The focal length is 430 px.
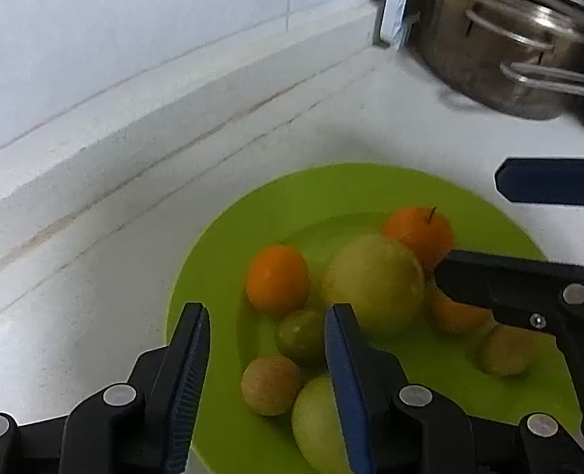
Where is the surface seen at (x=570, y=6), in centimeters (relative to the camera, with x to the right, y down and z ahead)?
(23.3, -18.2, 26.0)

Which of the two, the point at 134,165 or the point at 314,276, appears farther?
the point at 134,165

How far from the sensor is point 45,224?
23.0 cm

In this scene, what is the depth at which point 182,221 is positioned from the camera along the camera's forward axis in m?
0.253

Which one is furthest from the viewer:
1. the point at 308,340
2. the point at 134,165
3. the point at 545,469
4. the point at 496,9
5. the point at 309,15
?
the point at 309,15

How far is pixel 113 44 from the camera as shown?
214mm

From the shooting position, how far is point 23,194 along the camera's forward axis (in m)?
0.207

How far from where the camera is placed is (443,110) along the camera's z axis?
0.356 m

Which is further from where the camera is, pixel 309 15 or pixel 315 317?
pixel 309 15

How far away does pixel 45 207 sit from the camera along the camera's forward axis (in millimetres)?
225

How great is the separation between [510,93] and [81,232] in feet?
1.210

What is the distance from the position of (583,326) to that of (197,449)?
0.142 meters

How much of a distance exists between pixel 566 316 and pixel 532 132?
0.330 m

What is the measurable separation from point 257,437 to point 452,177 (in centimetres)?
22.7

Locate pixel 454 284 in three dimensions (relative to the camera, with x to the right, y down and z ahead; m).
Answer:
(0.050, 0.015, 0.124)

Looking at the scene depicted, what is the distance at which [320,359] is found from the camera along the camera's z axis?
7.31 inches

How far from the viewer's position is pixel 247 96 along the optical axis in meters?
0.316

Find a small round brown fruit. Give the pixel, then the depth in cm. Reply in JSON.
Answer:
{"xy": [271, 384], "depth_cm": 16.6}
